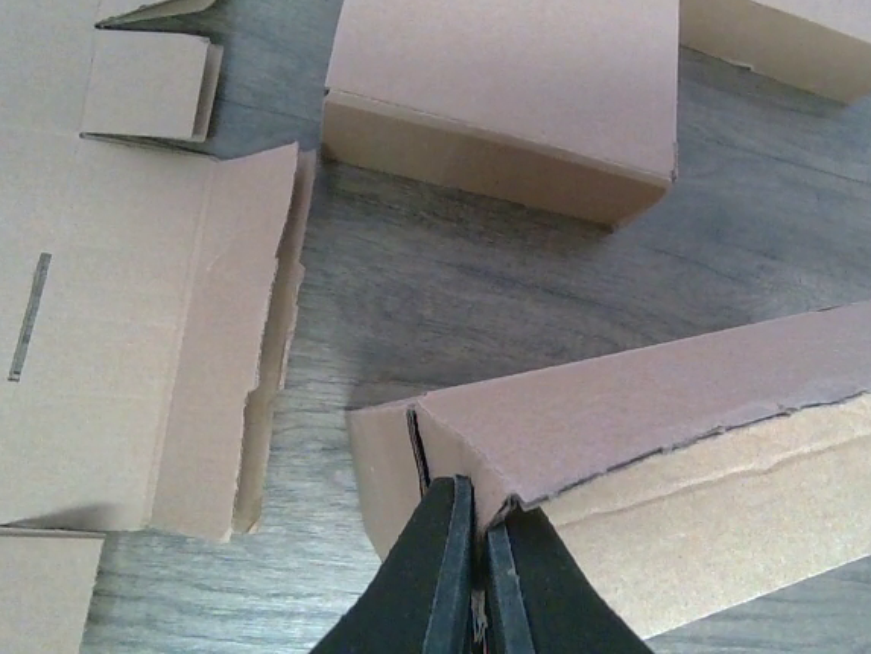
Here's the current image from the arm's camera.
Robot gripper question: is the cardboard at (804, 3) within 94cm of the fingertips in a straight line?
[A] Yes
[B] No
[A]
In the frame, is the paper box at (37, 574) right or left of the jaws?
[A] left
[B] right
[A]
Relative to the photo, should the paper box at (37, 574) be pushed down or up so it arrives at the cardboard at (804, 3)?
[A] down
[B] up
[B]
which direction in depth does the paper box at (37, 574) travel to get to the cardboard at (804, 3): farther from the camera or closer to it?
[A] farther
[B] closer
[A]
